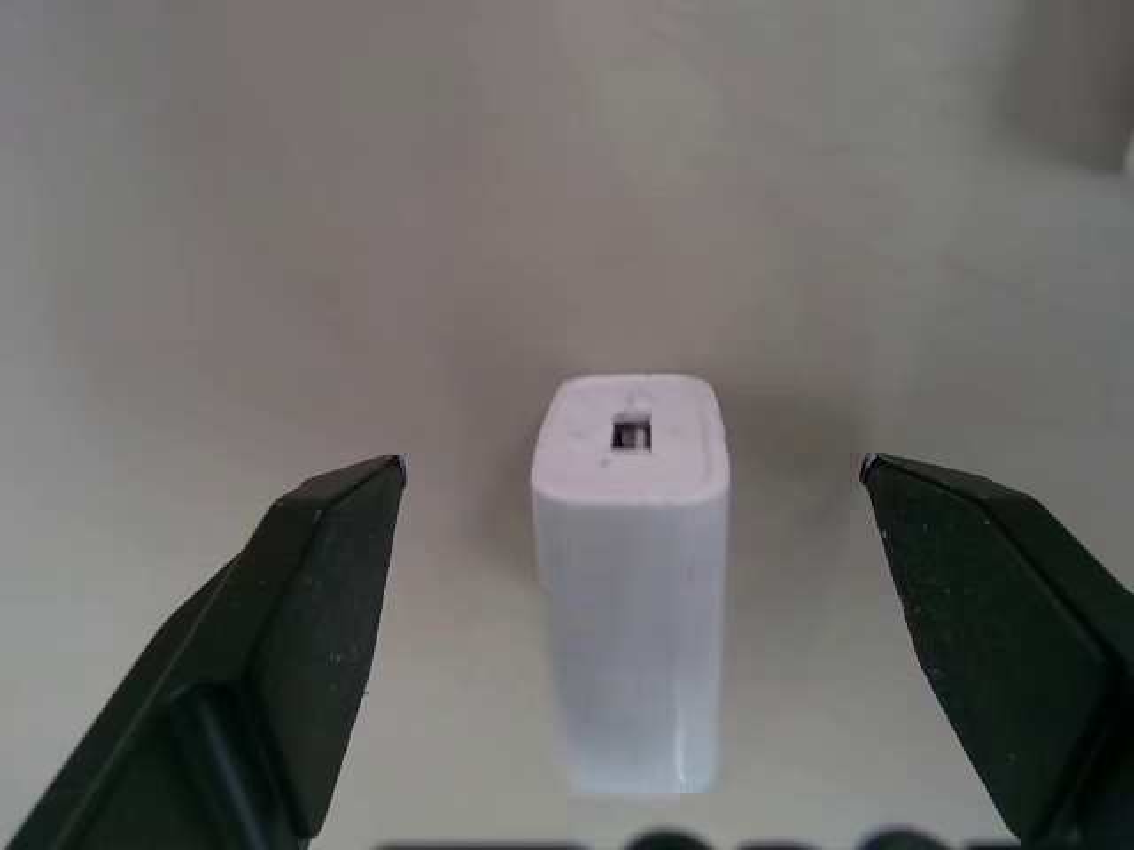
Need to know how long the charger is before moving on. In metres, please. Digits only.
0.058

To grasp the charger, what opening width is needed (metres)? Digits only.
0.022

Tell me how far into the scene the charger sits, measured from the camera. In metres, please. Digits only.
0.080

